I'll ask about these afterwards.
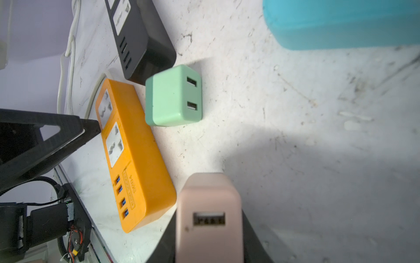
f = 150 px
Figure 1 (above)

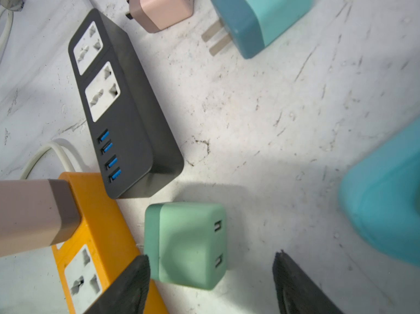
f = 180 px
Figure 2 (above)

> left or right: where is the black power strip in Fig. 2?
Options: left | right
left
